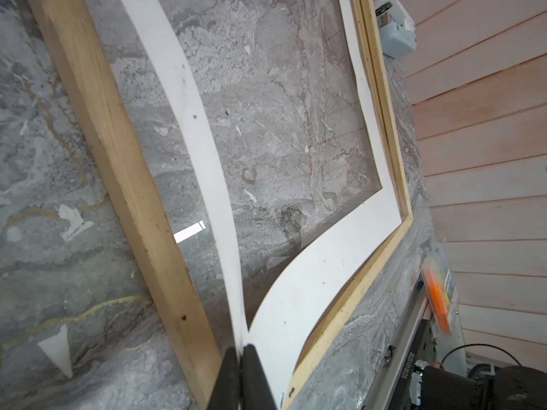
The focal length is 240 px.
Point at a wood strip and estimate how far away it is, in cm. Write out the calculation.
Location: (504, 52)
Endpoints: (494, 36), (507, 67)
Span in pixels = sqrt((507 - 494)^2 + (67 - 36)^2) = 34 px
Actual span: about 5.0 cm
Distance = focal length * actual span / span in pixels = 240 * 5.0 / 34 = 35.3 cm
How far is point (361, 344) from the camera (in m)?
0.26
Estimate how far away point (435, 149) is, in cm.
47.3
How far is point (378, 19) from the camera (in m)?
0.32
